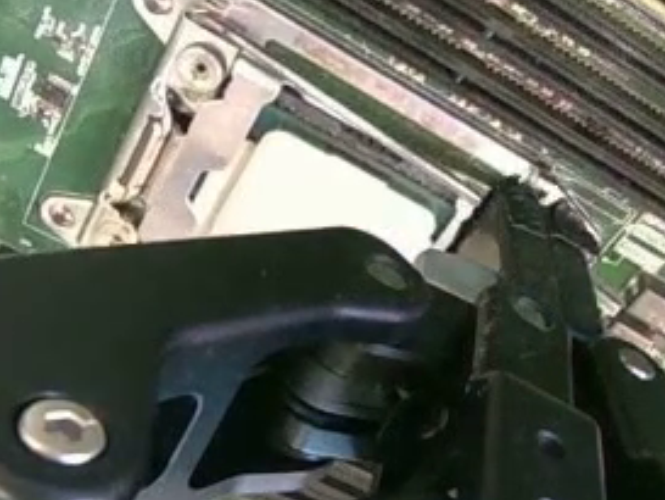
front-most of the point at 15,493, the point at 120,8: The point at 15,493
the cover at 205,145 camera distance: 19.2 cm
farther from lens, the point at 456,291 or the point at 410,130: The point at 410,130
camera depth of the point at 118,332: 8.5 cm
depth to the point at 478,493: 7.9 cm
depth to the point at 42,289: 8.6 cm
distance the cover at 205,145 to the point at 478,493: 12.5 cm
